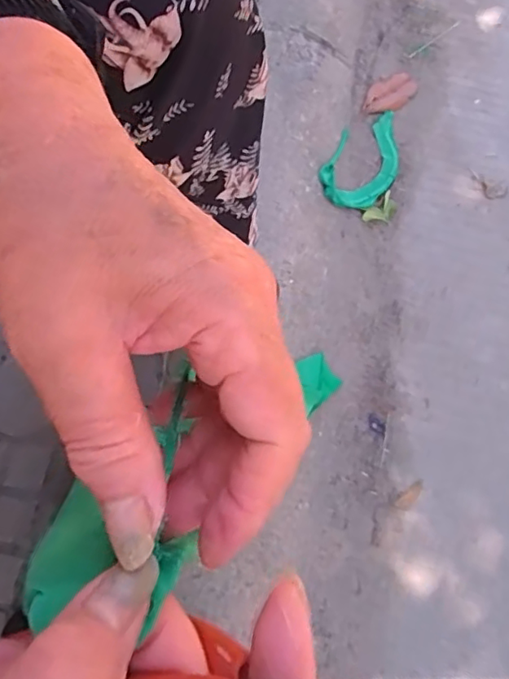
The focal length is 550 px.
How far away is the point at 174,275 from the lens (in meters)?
0.148

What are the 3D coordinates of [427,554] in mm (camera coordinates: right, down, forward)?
(211, 241, 709)

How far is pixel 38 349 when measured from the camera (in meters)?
0.149

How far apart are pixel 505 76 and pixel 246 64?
71.0 cm

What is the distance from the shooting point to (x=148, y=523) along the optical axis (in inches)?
6.51

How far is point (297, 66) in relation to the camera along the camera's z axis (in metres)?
0.756

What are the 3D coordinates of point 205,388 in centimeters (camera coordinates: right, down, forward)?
(-1.6, 1.4, 21.5)

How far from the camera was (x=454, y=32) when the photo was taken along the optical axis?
82.7 cm

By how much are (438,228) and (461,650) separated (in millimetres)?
523

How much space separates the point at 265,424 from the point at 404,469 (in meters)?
0.613

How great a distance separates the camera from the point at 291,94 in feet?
2.391

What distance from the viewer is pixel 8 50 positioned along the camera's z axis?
15.9 cm

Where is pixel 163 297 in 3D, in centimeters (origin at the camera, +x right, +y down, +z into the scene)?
(-2.3, -1.3, 14.9)

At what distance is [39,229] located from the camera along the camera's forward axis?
146 millimetres

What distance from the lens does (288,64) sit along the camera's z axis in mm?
755

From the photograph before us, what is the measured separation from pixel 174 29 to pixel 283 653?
0.825ft

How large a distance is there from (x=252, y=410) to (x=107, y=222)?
6.4 cm

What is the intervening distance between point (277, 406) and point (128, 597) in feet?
0.203
